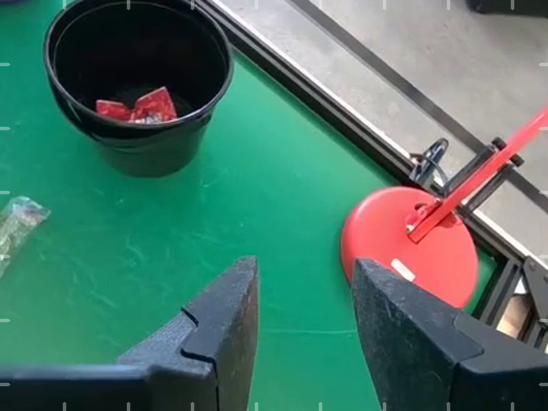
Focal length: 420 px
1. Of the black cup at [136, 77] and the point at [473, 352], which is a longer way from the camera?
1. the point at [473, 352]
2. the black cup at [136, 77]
2.
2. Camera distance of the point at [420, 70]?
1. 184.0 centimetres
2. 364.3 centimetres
1.
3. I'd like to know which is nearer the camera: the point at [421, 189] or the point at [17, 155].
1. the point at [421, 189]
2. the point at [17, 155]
2.
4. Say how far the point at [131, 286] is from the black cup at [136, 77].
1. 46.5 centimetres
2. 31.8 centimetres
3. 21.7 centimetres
3.
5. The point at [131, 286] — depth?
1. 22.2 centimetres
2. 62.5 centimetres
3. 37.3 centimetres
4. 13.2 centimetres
3.
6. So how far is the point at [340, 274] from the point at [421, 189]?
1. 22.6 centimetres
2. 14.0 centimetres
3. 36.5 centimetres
2.
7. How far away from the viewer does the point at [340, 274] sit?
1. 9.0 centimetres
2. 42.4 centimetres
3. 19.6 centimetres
2.
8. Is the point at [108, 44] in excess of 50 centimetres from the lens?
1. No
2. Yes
1.
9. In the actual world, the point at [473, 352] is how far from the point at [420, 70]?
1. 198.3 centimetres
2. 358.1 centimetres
1.
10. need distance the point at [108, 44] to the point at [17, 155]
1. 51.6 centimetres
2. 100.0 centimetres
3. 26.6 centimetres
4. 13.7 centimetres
4.
